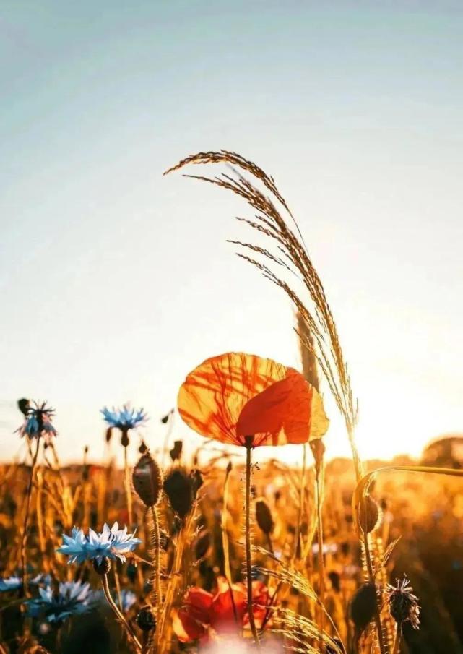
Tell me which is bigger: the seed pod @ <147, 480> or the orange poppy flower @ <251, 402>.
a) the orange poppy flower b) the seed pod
a
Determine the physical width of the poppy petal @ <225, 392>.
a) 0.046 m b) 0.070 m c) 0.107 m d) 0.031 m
a
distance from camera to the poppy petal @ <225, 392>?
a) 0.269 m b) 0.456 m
b
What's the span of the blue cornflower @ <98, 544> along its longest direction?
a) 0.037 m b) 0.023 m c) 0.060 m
a
